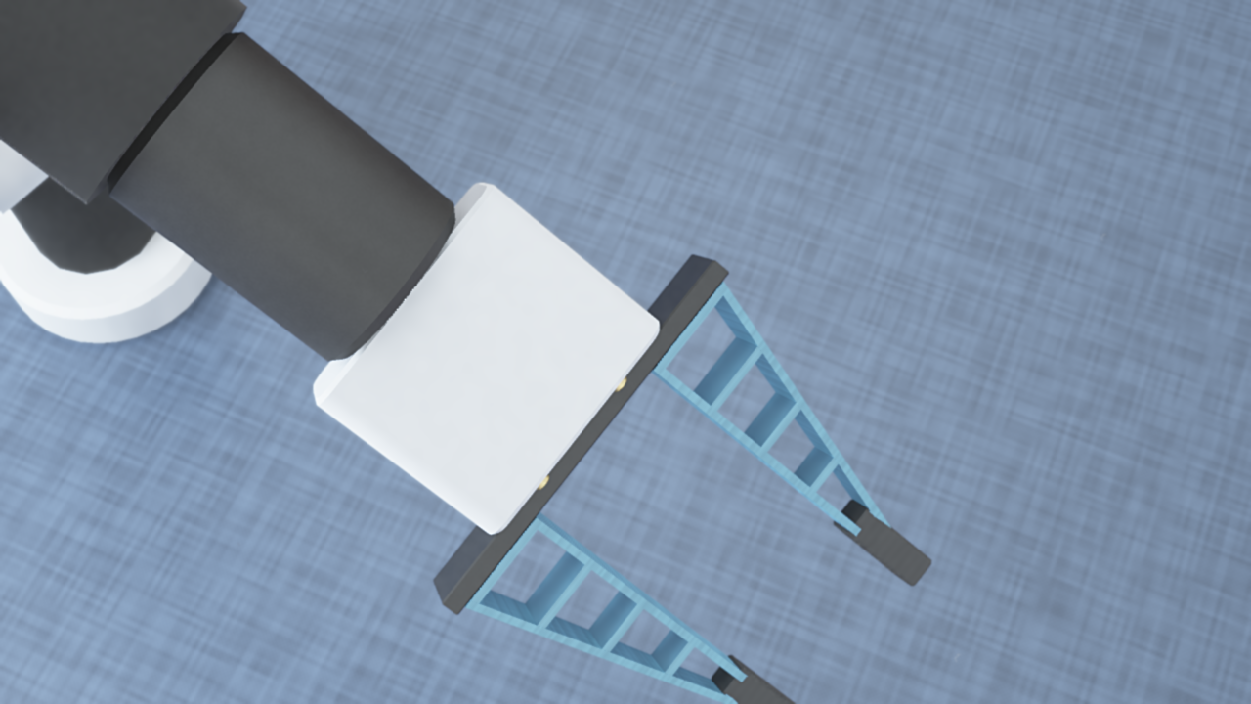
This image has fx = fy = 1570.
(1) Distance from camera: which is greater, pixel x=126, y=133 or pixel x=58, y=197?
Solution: pixel x=58, y=197
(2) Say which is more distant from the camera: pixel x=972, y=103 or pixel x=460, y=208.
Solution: pixel x=972, y=103
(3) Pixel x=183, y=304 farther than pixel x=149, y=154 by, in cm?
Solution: 43.3 centimetres
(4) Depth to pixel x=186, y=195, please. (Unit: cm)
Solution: 38.5 centimetres
